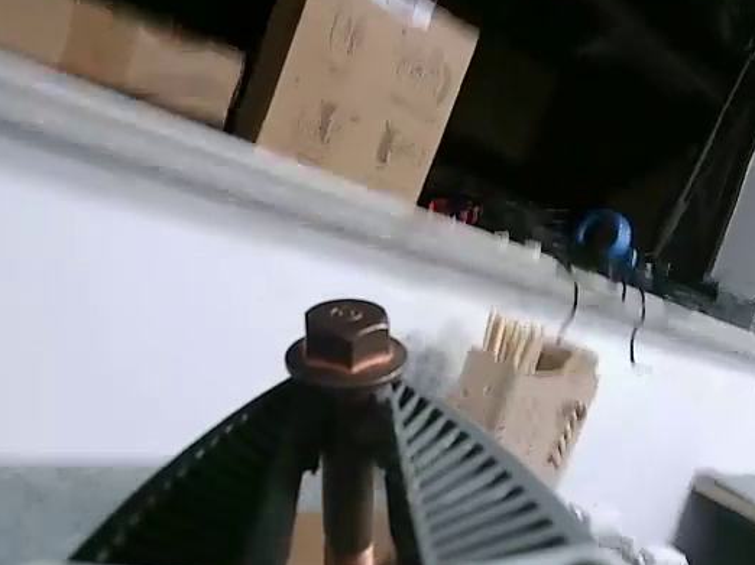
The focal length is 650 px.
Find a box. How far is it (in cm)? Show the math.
Pixel: (362, 64)
Endpoints: (266, 34), (454, 103)
Apparent span = sqrt((454 - 266)**2 + (103 - 34)**2) = 200 px
Real span ~ 18.1 cm
Depth = focal length * real span / apparent span = 650 * 18.1 / 200 = 58.8 cm
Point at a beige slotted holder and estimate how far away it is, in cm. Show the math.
Pixel: (527, 386)
Endpoints: (463, 367), (582, 423)
Apparent span = sqrt((582 - 463)**2 + (423 - 367)**2) = 132 px
Real span ~ 12.3 cm
Depth = focal length * real span / apparent span = 650 * 12.3 / 132 = 60.6 cm
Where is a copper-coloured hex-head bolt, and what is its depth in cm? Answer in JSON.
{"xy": [346, 350], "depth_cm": 11.5}
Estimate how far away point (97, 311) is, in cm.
46.4
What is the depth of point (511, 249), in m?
0.653
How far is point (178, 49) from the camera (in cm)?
43.8
